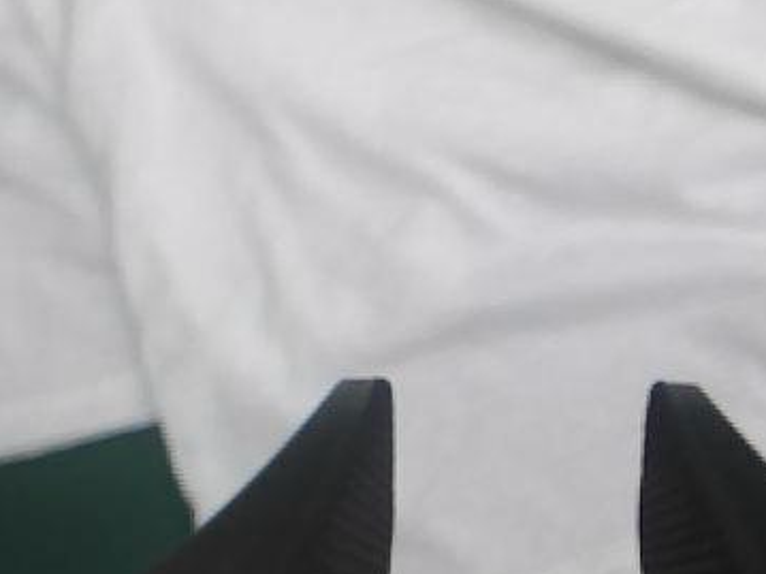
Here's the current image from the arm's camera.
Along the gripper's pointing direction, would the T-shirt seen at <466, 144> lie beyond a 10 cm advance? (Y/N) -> Y
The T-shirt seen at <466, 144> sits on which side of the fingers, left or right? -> Left!
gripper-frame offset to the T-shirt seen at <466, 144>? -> Left by 1.6 cm, down by 4.5 cm and forward by 24.4 cm
